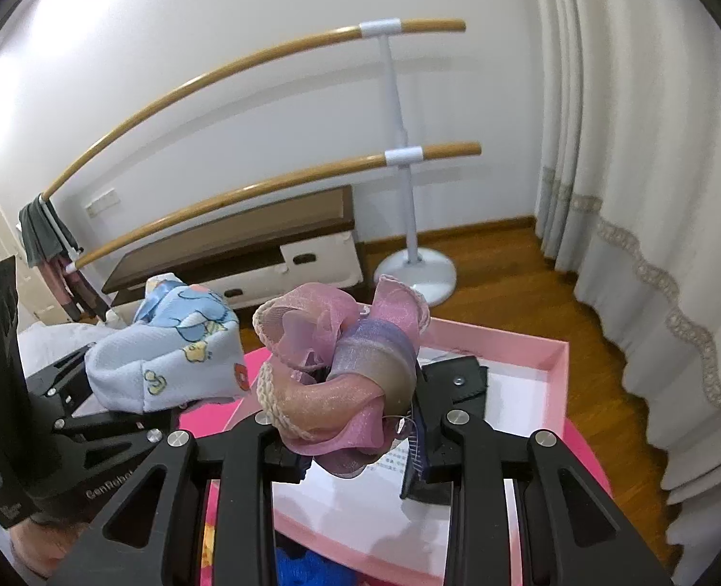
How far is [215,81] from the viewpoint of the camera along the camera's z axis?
0.765 metres

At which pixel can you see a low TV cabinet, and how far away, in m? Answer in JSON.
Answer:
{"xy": [248, 256], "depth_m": 1.317}

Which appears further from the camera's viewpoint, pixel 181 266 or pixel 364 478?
pixel 181 266

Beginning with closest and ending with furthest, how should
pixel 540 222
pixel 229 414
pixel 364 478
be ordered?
pixel 364 478 < pixel 229 414 < pixel 540 222

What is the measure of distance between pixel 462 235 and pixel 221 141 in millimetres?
1392

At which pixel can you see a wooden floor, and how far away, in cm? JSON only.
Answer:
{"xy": [506, 265], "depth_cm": 141.3}

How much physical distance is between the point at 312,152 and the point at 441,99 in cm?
64.3

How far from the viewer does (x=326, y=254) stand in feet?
4.182

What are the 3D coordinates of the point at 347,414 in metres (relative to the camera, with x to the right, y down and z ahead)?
(-0.003, 0.032, 0.074)

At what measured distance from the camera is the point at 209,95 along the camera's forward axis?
98.3 centimetres

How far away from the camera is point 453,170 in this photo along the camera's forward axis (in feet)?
4.452

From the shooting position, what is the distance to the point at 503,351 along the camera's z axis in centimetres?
27.8

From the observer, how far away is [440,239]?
1.654 metres

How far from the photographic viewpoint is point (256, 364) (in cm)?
35.3

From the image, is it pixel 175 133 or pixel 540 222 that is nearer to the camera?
pixel 175 133

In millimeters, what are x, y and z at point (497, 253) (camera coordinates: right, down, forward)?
(746, -215, 1493)

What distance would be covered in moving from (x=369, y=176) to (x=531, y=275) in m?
0.952

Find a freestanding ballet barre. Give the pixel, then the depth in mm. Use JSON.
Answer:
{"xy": [401, 152], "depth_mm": 954}

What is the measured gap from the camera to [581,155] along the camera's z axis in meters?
0.817

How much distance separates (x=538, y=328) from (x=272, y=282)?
4.045ft
